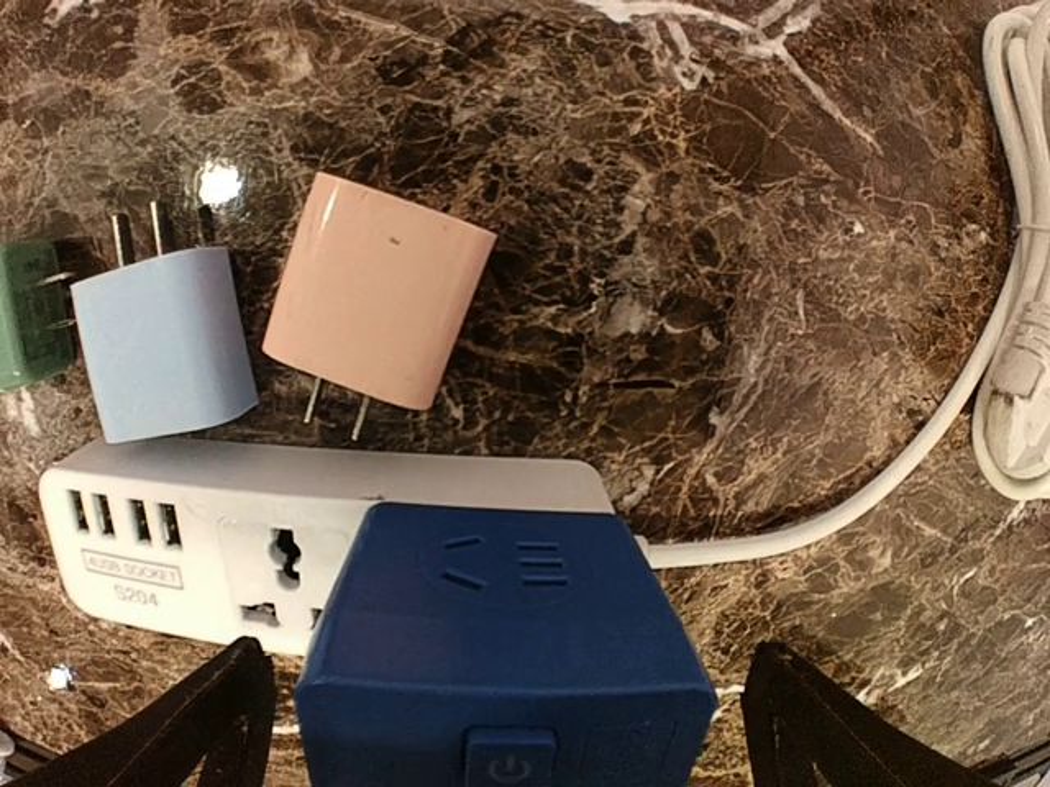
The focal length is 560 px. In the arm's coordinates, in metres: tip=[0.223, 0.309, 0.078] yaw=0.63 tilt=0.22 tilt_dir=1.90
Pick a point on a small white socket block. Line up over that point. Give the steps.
Small white socket block: at (182, 500)
Going straight down, the gripper lands at: (497, 523)
Error right in the picture ≈ -0.077 m
Error up in the picture ≈ 0.020 m
Picture right, in the arm's axes = (cos(yaw), sin(yaw)) = (cos(0.63), sin(0.63)) = (0.808, 0.589)
Picture up, in the arm's axes = (-sin(yaw), cos(yaw)) = (-0.589, 0.808)
Move = error right × picture right + error up × picture up = -0.077 × (0.808, 0.589) + 0.020 × (-0.589, 0.808) = (-0.074, -0.029) m
Goal = tip + move = (0.223, 0.309) + (-0.074, -0.029) = (0.149, 0.280) m
Distance to move = √((-0.074)² + (-0.029)²) = 0.079 m
Lined up before moving (within 0.02 m)? 0.079 ≥ 0.02, so no
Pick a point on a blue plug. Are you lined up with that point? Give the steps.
Blue plug: at (501, 641)
Going straight down, the gripper lands at: (497, 523)
Error right in the picture ≈ -0.002 m
Error up in the picture ≈ 0.020 m, after correcting for the viewing angle (in raw pixels, the point is below the landing spot)
Picture right, in the arm's axes = (cos(yaw), sin(yaw)) = (cos(0.63), sin(0.63)) = (0.808, 0.589)
Picture up, in the arm's axes = (-sin(yaw), cos(yaw)) = (-0.589, 0.808)
Move = error right × picture right + error up × picture up = -0.002 × (0.808, 0.589) + 0.020 × (-0.589, 0.808) = (-0.013, 0.015) m
Goal = tip + move = (0.223, 0.309) + (-0.013, 0.015) = (0.210, 0.324) m
Distance to move = √((-0.013)² + 0.015²) = 0.01985 m
Lined up (within 0.02 m)? 0.01985 < 0.02, so yes
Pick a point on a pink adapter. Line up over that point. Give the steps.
Pink adapter: at (379, 291)
Going straight down, the gripper lands at: (497, 523)
Error right in the picture ≈ -0.024 m
Error up in the picture ≈ 0.067 m
Picture right, in the arm's axes = (cos(yaw), sin(yaw)) = (cos(0.63), sin(0.63)) = (0.808, 0.589)
Picture up, in the arm's axes = (-sin(yaw), cos(yaw)) = (-0.589, 0.808)
Move = error right × picture right + error up × picture up = -0.024 × (0.808, 0.589) + 0.067 × (-0.589, 0.808) = (-0.059, 0.040) m
Goal = tip + move = (0.223, 0.309) + (-0.059, 0.040) = (0.164, 0.349) m
Distance to move = √((-0.059)² + 0.040²) = 0.071 m
Lined up before moving (within 0.02 m)? 0.071 ≥ 0.02, so no
